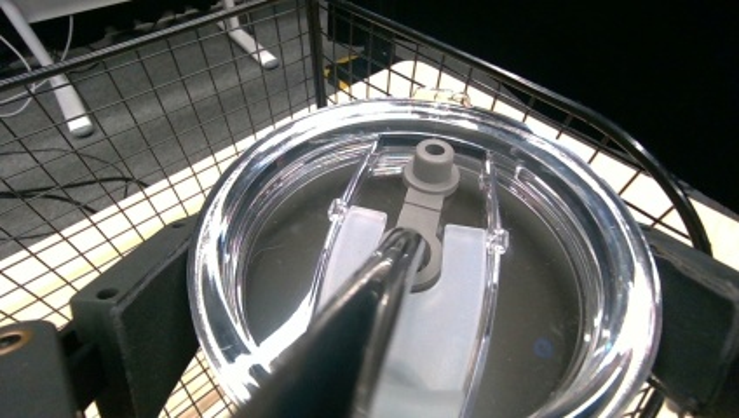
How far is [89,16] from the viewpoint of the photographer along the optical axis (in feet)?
5.32

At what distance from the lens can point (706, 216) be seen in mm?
307

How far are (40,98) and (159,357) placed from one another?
6.186 ft

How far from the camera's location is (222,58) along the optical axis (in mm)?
1636

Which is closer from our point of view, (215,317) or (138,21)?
(215,317)

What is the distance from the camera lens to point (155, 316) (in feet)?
0.22

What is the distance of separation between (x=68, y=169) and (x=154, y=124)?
306 millimetres

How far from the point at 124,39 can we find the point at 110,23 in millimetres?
75

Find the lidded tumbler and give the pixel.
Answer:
[427, 262]

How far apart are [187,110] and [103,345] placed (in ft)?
5.14

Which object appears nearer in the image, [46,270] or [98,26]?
[46,270]

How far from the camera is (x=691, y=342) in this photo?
0.220 ft

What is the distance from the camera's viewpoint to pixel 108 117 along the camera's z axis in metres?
1.38

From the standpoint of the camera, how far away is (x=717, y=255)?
0.929 feet

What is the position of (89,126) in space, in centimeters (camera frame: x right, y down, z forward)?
(-98.2, -29.3, 131.6)

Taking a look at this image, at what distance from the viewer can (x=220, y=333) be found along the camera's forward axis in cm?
6.7

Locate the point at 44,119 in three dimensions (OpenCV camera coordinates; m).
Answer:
(-1.177, -0.327, 1.358)

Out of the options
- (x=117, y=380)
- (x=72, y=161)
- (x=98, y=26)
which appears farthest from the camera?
(x=98, y=26)
